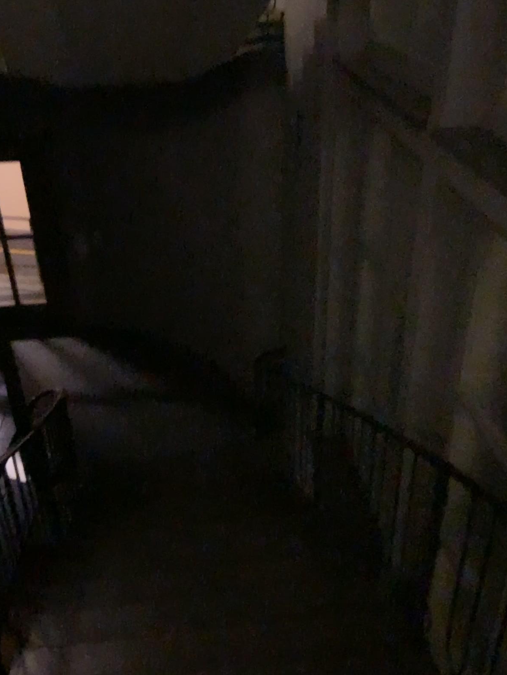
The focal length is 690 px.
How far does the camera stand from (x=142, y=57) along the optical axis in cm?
408

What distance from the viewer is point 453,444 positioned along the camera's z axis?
3166 millimetres

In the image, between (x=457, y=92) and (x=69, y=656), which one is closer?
(x=457, y=92)

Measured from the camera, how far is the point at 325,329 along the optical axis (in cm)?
493

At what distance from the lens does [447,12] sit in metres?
2.45

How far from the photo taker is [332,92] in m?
4.15

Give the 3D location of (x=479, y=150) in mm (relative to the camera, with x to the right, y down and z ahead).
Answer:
(799, -662, 2389)

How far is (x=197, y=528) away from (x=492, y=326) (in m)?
2.26

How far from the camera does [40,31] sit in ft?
11.7

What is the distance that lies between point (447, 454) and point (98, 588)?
184 cm

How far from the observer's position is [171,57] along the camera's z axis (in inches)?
163

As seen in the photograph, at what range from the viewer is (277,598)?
3.25 metres

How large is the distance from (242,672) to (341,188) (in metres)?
2.91

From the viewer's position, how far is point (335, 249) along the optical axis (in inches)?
182

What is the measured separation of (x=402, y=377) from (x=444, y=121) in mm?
1670

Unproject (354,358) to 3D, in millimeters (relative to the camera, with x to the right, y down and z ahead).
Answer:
(672, 138, 4550)

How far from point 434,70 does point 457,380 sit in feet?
4.43

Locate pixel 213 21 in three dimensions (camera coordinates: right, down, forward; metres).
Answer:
(-0.22, -1.71, 3.67)

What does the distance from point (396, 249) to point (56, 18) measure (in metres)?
2.15
